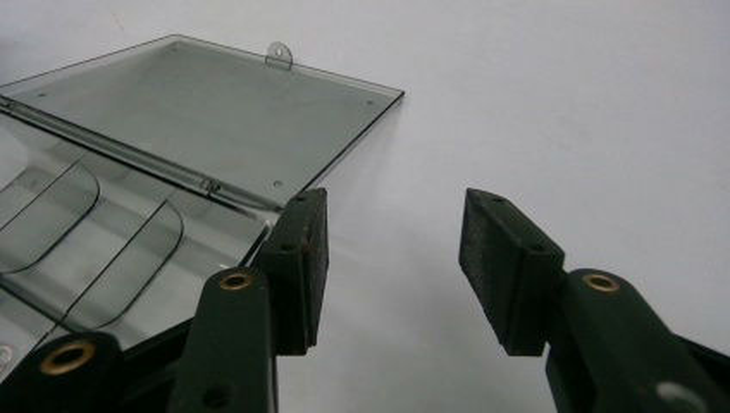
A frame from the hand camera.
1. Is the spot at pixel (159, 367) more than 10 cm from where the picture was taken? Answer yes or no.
no
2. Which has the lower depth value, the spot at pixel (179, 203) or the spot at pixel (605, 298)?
the spot at pixel (605, 298)
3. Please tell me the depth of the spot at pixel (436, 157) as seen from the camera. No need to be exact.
20 cm
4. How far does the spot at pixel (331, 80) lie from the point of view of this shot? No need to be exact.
24 cm
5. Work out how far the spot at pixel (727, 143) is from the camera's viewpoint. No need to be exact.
19 cm
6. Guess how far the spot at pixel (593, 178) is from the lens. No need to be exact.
18 cm
